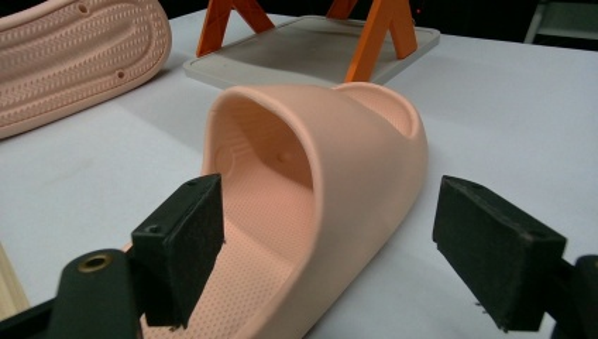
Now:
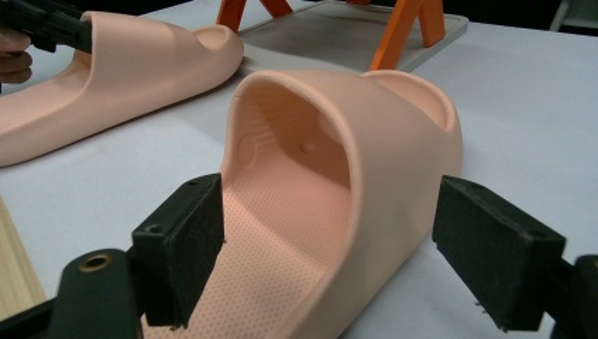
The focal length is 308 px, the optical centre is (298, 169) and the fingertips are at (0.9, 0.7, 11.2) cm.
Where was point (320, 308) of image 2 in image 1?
[290, 302]
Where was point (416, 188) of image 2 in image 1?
[380, 191]
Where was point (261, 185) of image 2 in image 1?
[239, 193]
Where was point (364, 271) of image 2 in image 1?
[333, 267]
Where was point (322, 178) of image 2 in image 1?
[297, 185]
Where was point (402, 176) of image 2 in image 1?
[364, 180]
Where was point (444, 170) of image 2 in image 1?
[409, 174]
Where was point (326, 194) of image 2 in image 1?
[300, 199]
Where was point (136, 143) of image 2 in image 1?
[120, 156]
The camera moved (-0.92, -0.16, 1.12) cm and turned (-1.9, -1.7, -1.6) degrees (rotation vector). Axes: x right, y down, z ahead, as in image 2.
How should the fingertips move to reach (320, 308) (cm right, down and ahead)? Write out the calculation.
Match in image 1: (290, 302)
Lens distortion: small
Corrected for the turn = (290, 302) rotated by (1.9, 1.7, 1.6) degrees = (296, 290)
Disparity in x = 296 - 320 = -24 px
Pixels from centre = 296 - 298 = -2 px
Depth = (focal length × move right - pixels from centre × move ahead) / disparity = (308 × (-0.92) - (-2) × 1.12) / (-24) = (-283.36 - (-2.24)) / (-24) = -281.12 / (-24) = 11.7 cm
Right of the camera = (x - centre x) × depth / focal length = (320 - 298) × 11.7 / 308 = 0.8 cm
Down from the camera = (y - centre y) × depth / focal length = (308 - 169) × 11.7 / 308 = 5.3 cm
Offset = (right, down, depth) - fingertips = (0.8, 5.3, 11.7) - (0.9, 0.7, 11.2) = (-0.1, 4.6, 0.5) cm
Between the fingers? no
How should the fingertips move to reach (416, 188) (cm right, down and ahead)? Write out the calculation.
Match in image 1: (380, 191)
Lens distortion: small
Corrected for the turn = (380, 191) rotated by (1.9, 1.7, 1.6) degrees = (389, 183)
Disparity in x = 389 - 416 = -27 px
Pixels from centre = 389 - 298 = 91 px
Depth = (focal length × move right - pixels from centre × move ahead) / disparity = (308 × (-0.92) - 91 × 1.12) / (-27) = (-283.36 - 101.92) / (-27) = -385.28 / (-27) = 14.3 cm
Right of the camera = (x - centre x) × depth / focal length = (416 - 298) × 14.3 / 308 = 5.5 cm
Down from the camera = (y - centre y) × depth / focal length = (188 - 169) × 14.3 / 308 = 0.9 cm
Offset = (right, down, depth) - fingertips = (5.5, 0.9, 14.3) - (0.9, 0.7, 11.2) = (4.6, 0.2, 3.1) cm
Between the fingers? no
